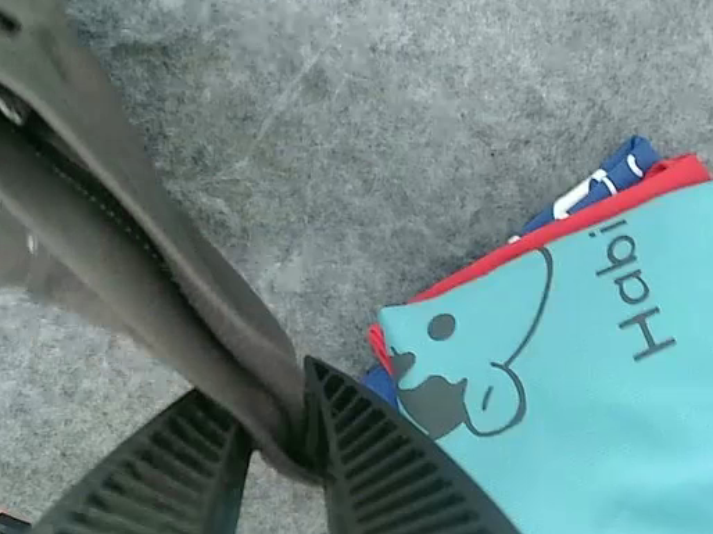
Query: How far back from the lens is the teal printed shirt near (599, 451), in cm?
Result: about 24 cm
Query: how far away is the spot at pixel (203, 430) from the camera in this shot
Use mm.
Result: about 108 mm
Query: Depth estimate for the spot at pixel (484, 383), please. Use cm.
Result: about 23 cm
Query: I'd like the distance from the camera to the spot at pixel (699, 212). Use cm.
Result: about 25 cm
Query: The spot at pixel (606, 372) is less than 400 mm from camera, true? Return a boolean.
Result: true
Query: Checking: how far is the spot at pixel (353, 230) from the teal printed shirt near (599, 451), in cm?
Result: about 13 cm
